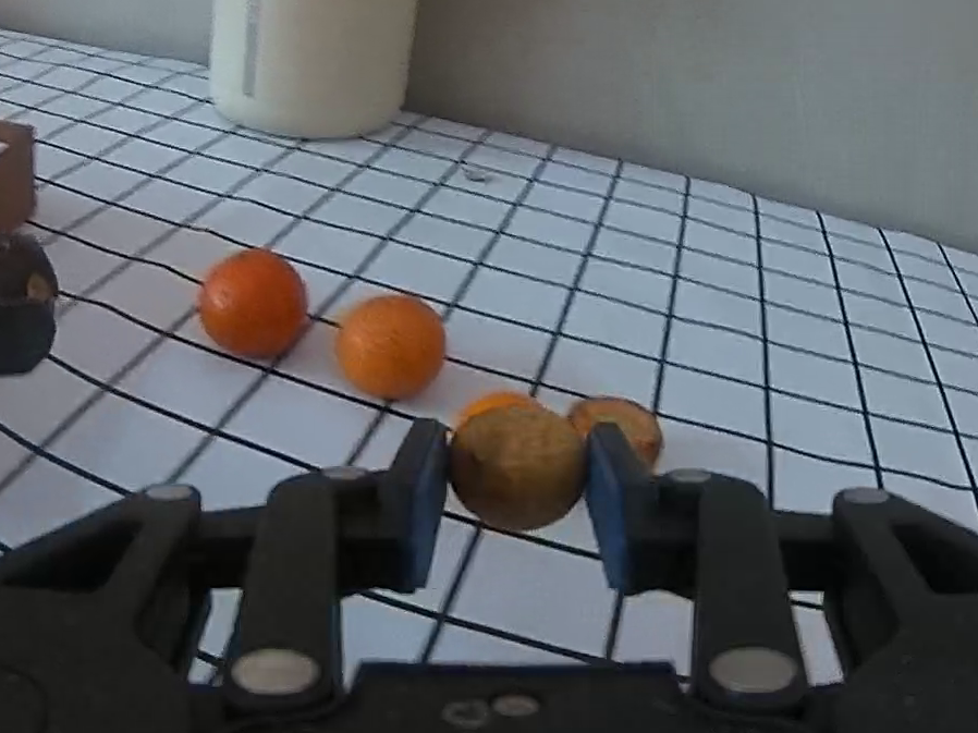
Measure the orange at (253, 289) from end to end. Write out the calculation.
Actual size ~ 4.1 cm
Edge pixels: (253, 249), (253, 357)
Apparent size = 357 - 249 = 108 px
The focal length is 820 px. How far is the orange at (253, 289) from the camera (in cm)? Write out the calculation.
Distance from the camera = focal length * actual size / apparent size = 820 * 4.1 / 108 = 31.1 cm
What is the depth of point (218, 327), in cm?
28.7
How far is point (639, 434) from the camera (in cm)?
26.5
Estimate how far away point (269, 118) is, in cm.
48.8
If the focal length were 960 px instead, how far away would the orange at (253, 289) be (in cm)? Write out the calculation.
Distance from the camera = focal length * actual size / apparent size = 960 * 4.1 / 108 = 36.4 cm
